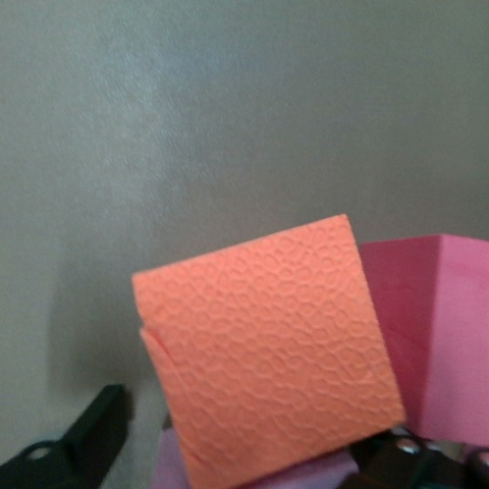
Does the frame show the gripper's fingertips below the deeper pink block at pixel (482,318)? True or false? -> True.
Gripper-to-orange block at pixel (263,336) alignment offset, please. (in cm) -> Depth aside, aligning with the orange block at pixel (263,336) needs a move of 1.1 centimetres to the right and 4.4 centimetres up.
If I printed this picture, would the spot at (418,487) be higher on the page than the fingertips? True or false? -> False.
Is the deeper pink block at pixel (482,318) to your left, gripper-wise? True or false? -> False
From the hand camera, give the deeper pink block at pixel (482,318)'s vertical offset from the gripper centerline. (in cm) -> According to the wrist camera, the deeper pink block at pixel (482,318) sits relative to the claw's center line at 4.5 centimetres up.
